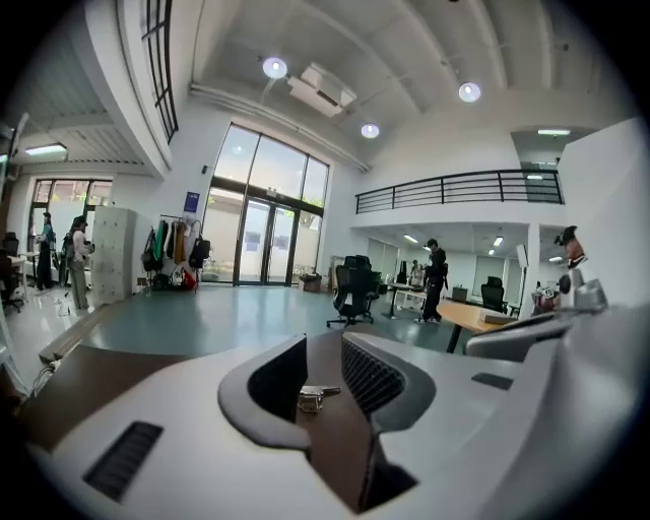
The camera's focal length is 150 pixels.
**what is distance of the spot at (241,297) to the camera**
about 3065 mm

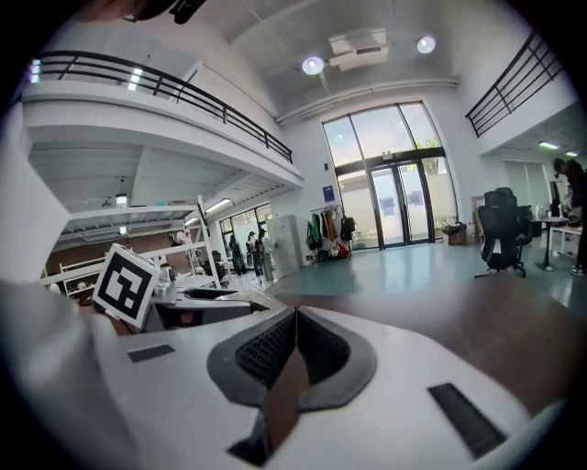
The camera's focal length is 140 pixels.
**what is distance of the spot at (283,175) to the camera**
about 3178 mm

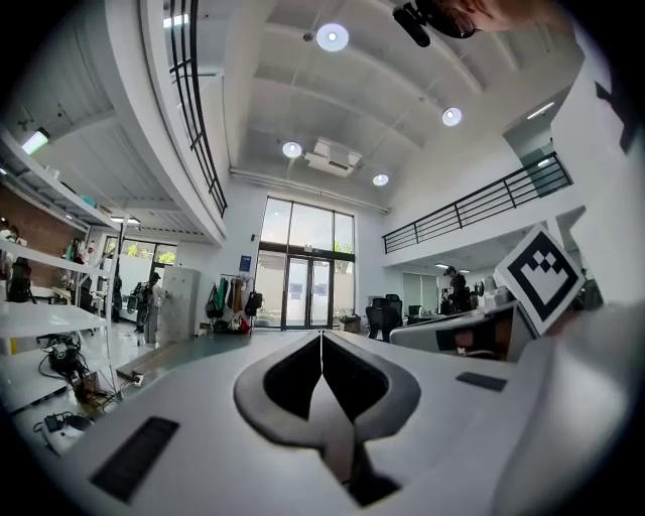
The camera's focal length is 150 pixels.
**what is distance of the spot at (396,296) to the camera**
about 3151 mm

